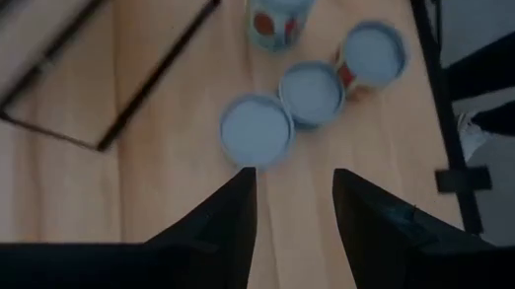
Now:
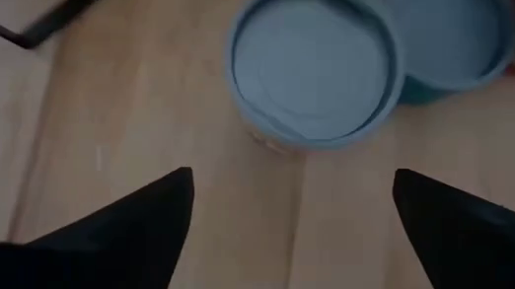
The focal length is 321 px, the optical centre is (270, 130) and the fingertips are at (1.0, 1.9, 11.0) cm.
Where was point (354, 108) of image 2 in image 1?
[277, 143]
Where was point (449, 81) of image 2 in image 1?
[321, 117]
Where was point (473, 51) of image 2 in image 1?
[328, 101]
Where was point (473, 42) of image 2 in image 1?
[328, 96]
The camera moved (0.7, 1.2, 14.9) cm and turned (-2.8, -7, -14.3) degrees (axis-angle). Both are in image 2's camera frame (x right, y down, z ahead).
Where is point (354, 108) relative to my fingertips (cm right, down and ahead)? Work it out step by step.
In image 1: (277, 143)
Lens distortion: small
With the camera's turn undone = (277, 143) rotated by (2.8, 7, 14.3) degrees = (315, 134)
Disparity in x = 315 − 354 = -39 px
Pixels from centre = 315 − 270 = 45 px
Depth = (focal length × move right − pixels from centre × move ahead) / disparity = (321 × 0.7 − 45 × 14.9) / (-39) = (224.7 − 670.5) / (-39) = -445.8 / (-39) = 11.4 cm
Right of the camera = (x − centre x) × depth / focal length = (354 − 270) × 11.4 / 321 = 3.0 cm
Down from the camera = (y − centre y) × depth / focal length = (108 − 130) × 11.4 / 321 = -0.8 cm
Offset = (right, down, depth) − fingertips = (3.0, -0.8, 11.4) − (1.0, 1.9, 11.0) = (2.0, -2.7, 0.4) cm
Between the fingers? no
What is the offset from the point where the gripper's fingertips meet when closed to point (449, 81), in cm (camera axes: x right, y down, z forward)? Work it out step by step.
In image 1: (321, 117)
Lens distortion: small
With the camera's turn undone = (321, 117) rotated by (2.8, 7, 14.3) degrees = (366, 119)
Disparity in x = 366 − 449 = -83 px
Pixels from centre = 366 − 270 = 96 px
Depth = (focal length × move right − pixels from centre × move ahead) / disparity = (321 × 0.7 − 96 × 14.9) / (-83) = (224.7 − 1430.4) / (-83) = -1205.7 / (-83) = 14.5 cm
Right of the camera = (x − centre x) × depth / focal length = (449 − 270) × 14.5 / 321 = 8.1 cm
Down from the camera = (y − centre y) × depth / focal length = (81 − 130) × 14.5 / 321 = -2.2 cm
Offset = (right, down, depth) − fingertips = (8.1, -2.2, 14.5) − (1.0, 1.9, 11.0) = (7.1, -4.1, 3.5) cm
Between the fingers? no
